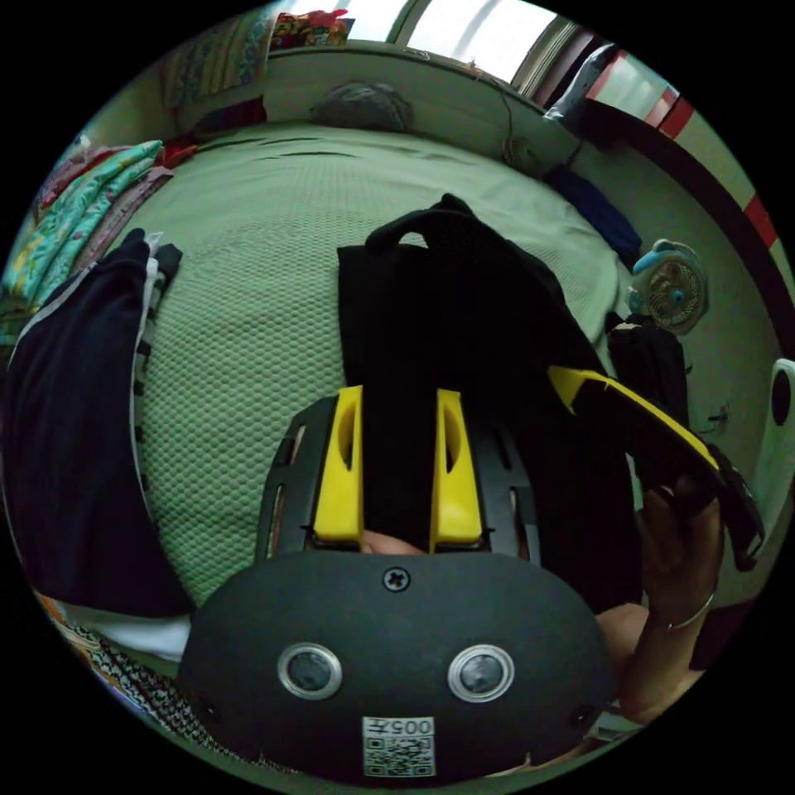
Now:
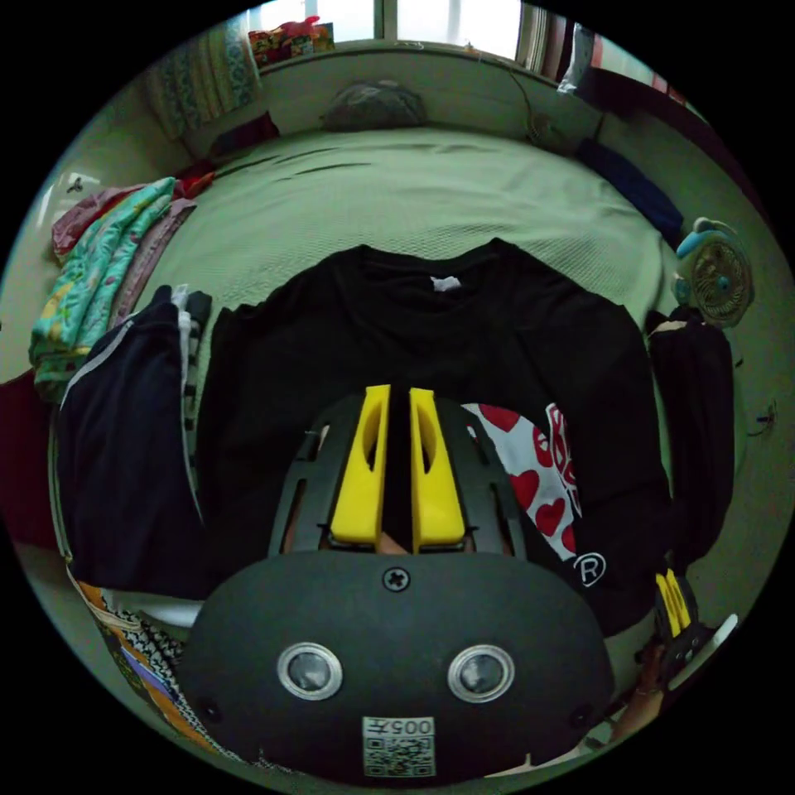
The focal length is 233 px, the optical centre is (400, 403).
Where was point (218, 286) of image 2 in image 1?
[190, 245]
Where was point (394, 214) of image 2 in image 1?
[381, 200]
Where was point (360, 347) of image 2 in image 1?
[349, 311]
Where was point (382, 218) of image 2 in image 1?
[369, 202]
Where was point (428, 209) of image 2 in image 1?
[413, 202]
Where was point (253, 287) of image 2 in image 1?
[231, 247]
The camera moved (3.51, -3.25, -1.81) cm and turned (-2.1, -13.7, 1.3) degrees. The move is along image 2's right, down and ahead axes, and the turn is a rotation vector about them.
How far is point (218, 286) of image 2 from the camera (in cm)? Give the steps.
In image 1: (190, 245)
Lens distortion: too large to triangulate
Depth by eye ≈ 23.0 cm
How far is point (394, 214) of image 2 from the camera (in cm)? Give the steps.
In image 1: (381, 200)
Lens distortion: too large to triangulate
Depth by eye ≈ 26.6 cm
